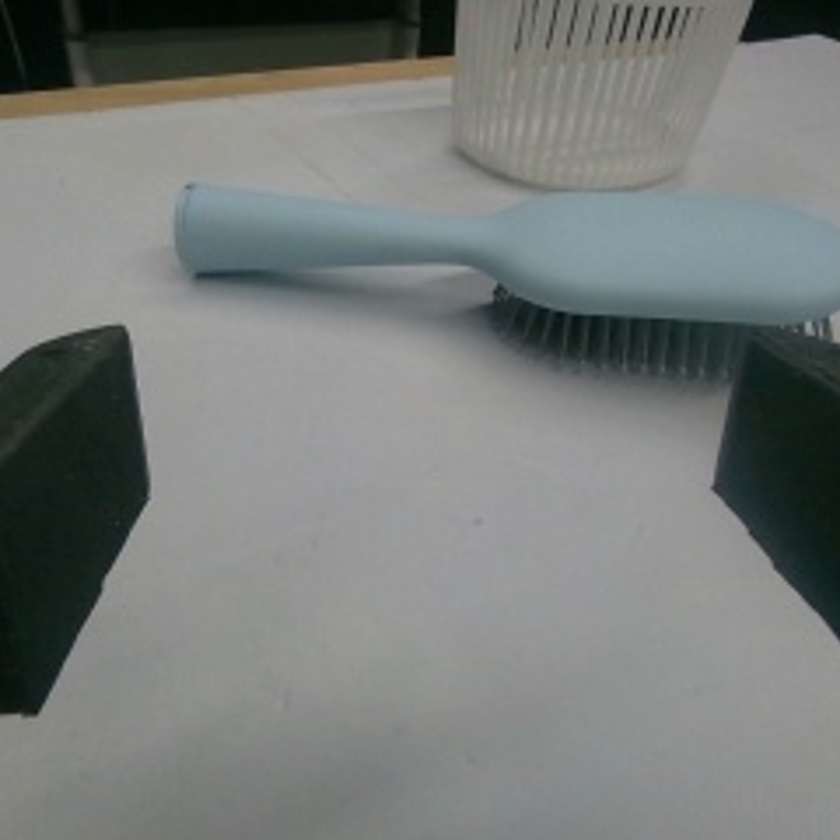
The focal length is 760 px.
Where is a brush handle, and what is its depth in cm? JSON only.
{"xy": [243, 232], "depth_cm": 25.8}
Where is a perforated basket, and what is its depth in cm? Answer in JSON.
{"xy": [589, 75], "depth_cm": 32.0}
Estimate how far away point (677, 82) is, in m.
0.333
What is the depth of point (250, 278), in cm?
27.8
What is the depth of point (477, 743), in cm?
15.1
